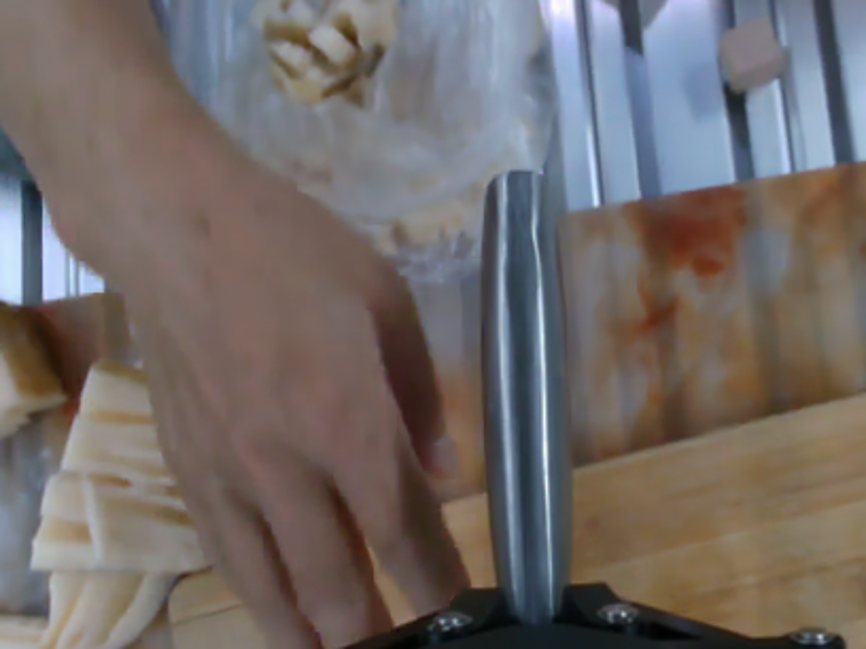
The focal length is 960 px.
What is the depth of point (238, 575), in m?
0.265
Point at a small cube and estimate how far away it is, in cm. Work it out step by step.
Pixel: (750, 47)
Endpoints: (739, 25), (761, 83)
Size in the image = sqrt((761 - 739)^2 + (83 - 25)^2) = 62 px
True size: about 2.5 cm
Distance = focal length * true size / size in the image = 960 * 2.5 / 62 = 38.7 cm
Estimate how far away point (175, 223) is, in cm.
23.5
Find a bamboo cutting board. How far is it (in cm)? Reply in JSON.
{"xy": [847, 516], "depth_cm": 36.0}
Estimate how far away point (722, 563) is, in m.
0.363
